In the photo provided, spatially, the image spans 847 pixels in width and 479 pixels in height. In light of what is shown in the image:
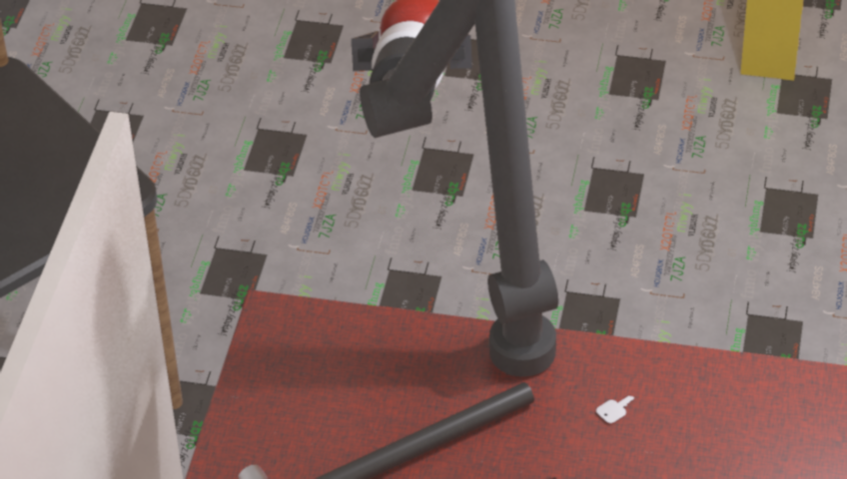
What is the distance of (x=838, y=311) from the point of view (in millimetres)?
3961

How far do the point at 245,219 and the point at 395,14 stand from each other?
1.44 metres

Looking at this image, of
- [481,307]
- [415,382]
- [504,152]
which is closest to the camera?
[504,152]

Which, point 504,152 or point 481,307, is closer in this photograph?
point 504,152

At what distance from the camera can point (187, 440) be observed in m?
3.81

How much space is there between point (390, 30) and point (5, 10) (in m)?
2.02

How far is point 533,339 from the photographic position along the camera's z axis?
2.64 metres

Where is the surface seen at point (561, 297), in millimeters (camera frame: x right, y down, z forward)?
(224, 95, 3998)

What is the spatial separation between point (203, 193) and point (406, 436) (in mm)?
1678

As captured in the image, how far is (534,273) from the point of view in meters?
2.58

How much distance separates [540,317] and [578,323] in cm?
133.6

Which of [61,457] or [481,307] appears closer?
[61,457]

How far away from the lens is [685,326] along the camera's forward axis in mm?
3947

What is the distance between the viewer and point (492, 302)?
2625 mm

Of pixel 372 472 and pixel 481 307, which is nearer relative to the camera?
pixel 372 472

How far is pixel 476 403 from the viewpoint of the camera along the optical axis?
8.547 ft

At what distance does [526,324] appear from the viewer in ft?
8.59

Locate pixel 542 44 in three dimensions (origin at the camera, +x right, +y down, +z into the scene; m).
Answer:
(0.215, -0.352, 4.435)

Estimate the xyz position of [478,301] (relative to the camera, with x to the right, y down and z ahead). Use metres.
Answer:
(0.090, 0.101, 3.996)

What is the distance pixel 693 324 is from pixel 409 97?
1556 millimetres

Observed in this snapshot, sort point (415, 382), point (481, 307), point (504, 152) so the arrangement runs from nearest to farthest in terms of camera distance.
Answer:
point (504, 152), point (415, 382), point (481, 307)

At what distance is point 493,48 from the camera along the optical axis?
2.43 metres

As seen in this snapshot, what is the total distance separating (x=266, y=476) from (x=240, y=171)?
5.655ft
